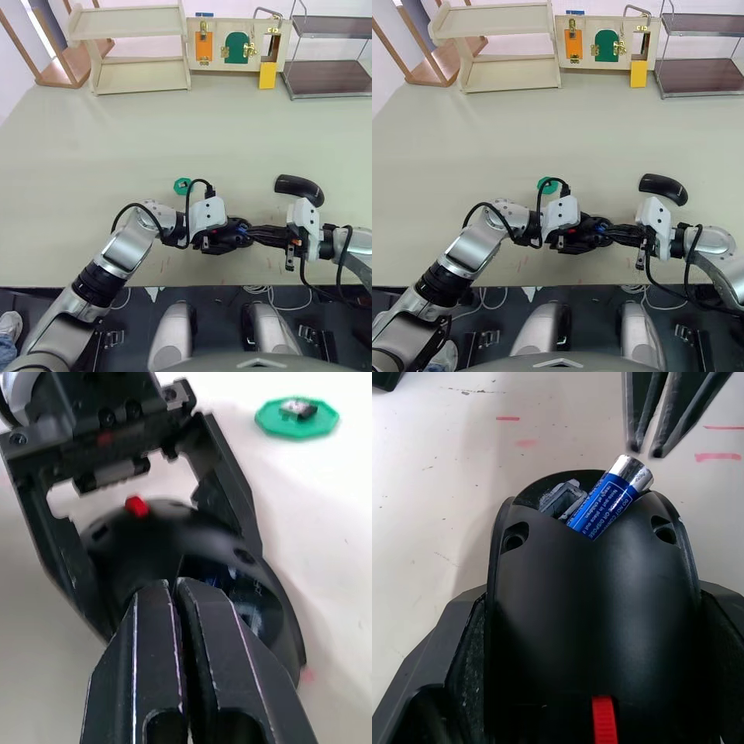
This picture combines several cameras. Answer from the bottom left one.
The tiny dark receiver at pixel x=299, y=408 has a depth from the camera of 23.6 centimetres.
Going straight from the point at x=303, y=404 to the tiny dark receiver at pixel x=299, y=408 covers 0.5 centimetres.
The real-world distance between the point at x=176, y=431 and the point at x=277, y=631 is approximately 8.8 centimetres.
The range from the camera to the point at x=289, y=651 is 12.2 centimetres.
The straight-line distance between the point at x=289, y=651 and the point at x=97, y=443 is 9.5 centimetres.
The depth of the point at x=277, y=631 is 12.0 centimetres.
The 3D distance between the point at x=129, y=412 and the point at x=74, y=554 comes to 5.3 centimetres.
